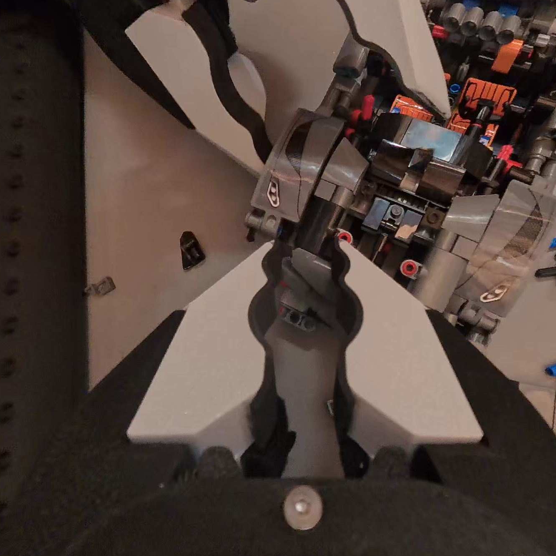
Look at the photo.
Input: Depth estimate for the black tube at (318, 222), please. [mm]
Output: 149
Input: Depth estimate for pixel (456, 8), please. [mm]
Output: 146
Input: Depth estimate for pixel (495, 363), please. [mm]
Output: 160
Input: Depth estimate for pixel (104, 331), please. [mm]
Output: 203
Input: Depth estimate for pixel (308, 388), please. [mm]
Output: 175
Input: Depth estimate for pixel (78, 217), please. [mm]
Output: 220
